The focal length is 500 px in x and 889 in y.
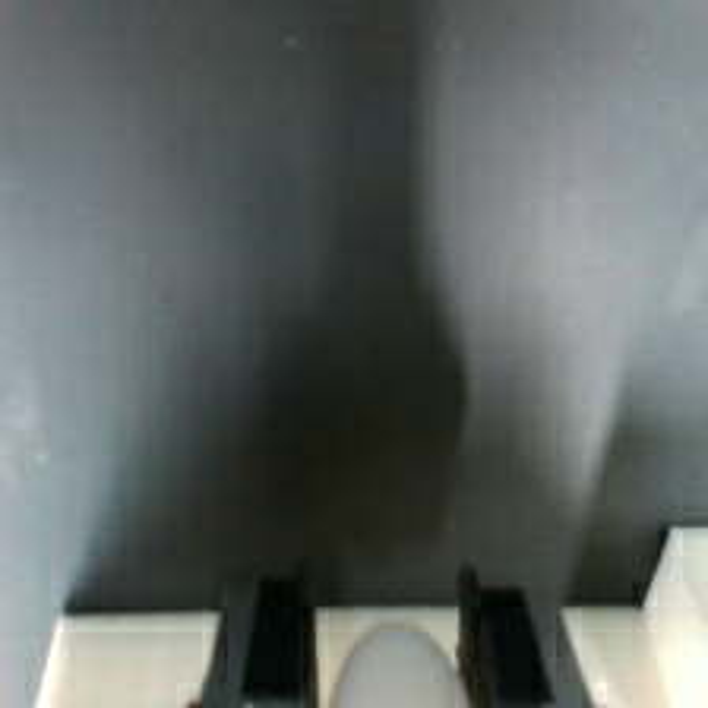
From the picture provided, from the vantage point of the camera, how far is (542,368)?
0.08m

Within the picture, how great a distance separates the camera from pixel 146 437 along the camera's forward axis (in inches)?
3.30

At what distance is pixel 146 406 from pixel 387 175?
0.04 meters

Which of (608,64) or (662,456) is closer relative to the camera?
(608,64)

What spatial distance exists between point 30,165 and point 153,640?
51 mm

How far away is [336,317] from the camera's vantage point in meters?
0.08

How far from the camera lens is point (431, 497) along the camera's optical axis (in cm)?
9.3

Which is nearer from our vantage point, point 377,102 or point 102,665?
point 377,102

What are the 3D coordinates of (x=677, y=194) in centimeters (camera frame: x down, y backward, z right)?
(-1.3, -7.4, 4.7)

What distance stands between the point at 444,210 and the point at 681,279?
0.04 meters

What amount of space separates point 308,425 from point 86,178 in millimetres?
39

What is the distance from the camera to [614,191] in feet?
0.24

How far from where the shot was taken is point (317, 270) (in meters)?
0.07

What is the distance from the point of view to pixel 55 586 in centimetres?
9.5

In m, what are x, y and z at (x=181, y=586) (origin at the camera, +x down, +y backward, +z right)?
(0.026, -0.096, -0.034)

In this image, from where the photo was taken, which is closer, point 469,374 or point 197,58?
point 197,58

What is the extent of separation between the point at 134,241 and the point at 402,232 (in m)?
0.04

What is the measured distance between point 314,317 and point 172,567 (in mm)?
42

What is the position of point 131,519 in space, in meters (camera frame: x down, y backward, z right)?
(0.017, -0.090, -0.041)

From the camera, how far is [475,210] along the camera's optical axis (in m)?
0.07

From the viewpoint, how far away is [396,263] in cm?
7.5
